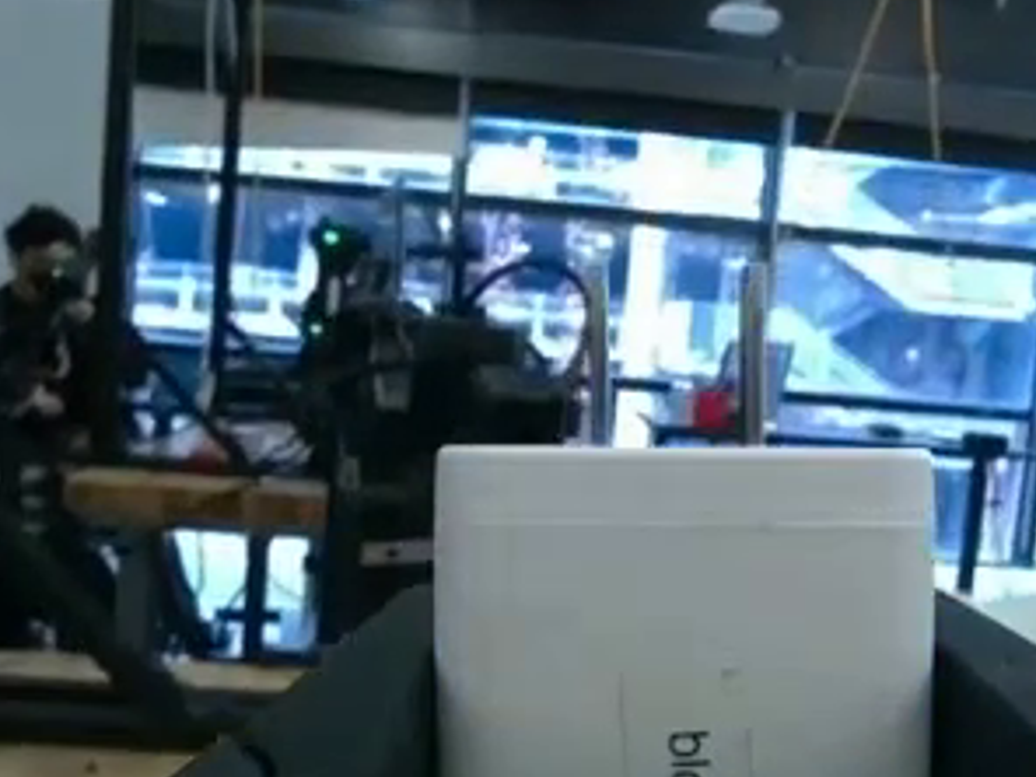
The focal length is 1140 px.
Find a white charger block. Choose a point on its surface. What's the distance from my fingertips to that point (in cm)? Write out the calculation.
Where the fingertips would meet: pixel (684, 645), depth ≈ 10.9 cm
White charger block: pixel (677, 586), depth ≈ 8.6 cm
Ahead = object depth - fingertip depth = 8.6 - 10.9 = -2.3 cm
Right of the fingertips ≈ -0.3 cm
Down from the fingertips ≈ -0.8 cm
Straight-line distance = √(ahead² + right² + down²) = √((-2.3)² + (-0.3)² + (-0.8)²) = 2.5 cm
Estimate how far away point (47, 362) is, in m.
1.901
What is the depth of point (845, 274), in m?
4.527
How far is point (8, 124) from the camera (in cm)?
354.1
